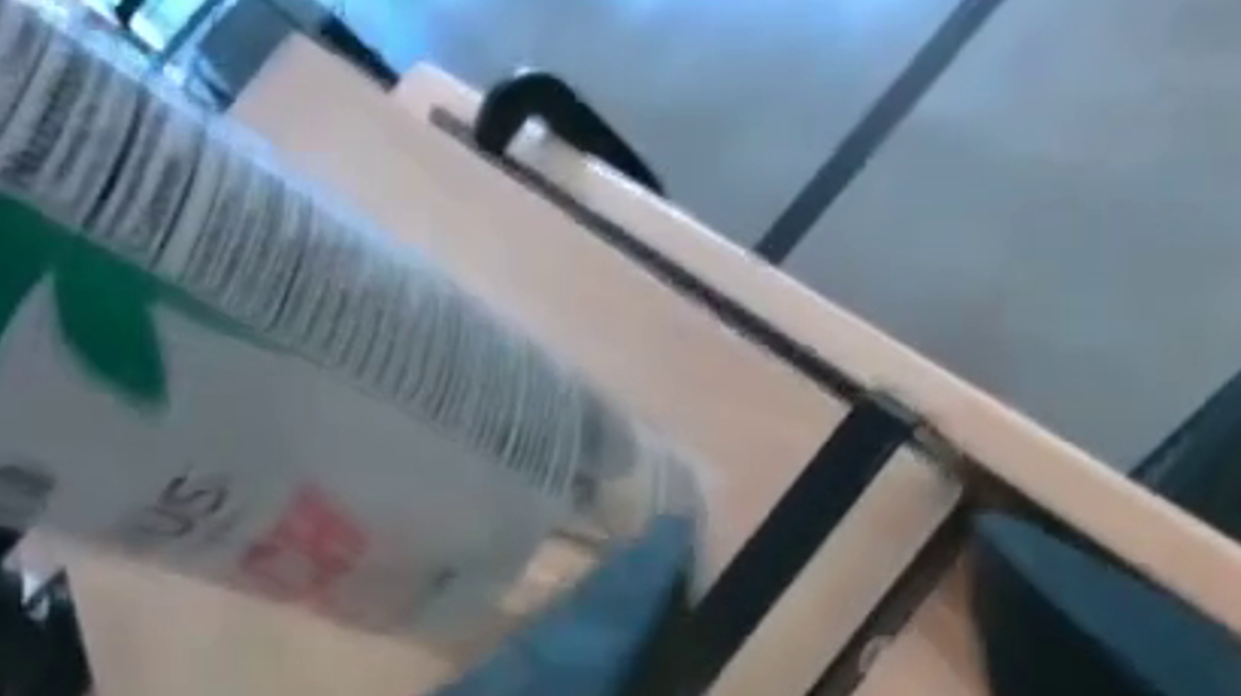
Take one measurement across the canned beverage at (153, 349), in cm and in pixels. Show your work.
True size ≈ 5.5 cm
Endpoints: (26, 524), (282, 172)
Size in pixels = √((282 - 26)² + (524 - 172)²) = 435 px
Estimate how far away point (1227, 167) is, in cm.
130.5
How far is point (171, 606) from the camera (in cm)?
29.2
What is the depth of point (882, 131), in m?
1.648
